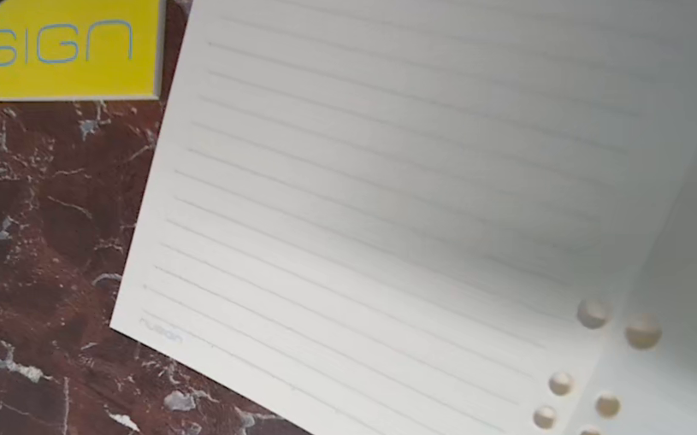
Operator: distance camera the surface at (452, 55)
Measure in cm. A rough figure will do.
Robot: 18 cm.
Operator: If I'm looking through this camera, how far away is the surface at (271, 361) in cm? A rough figure will do.
Robot: 19 cm.
Operator: depth of the surface at (158, 273)
Measure in cm. A rough figure will do.
Robot: 20 cm.
